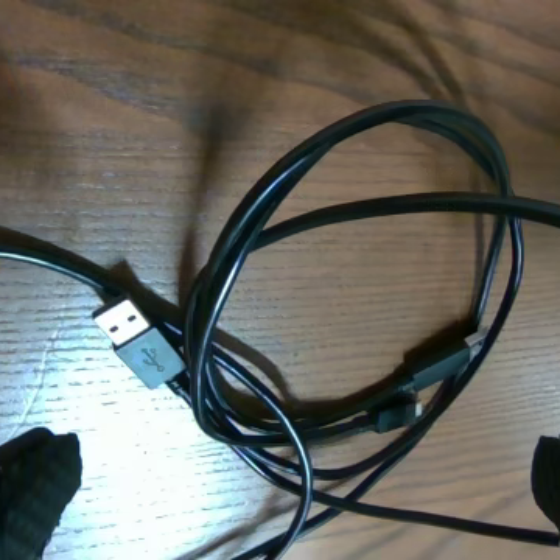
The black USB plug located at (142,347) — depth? 15.6 cm from the camera.
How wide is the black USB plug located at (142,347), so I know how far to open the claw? Roughly 1.4 cm.
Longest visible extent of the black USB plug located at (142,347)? Probably 3.0 cm.
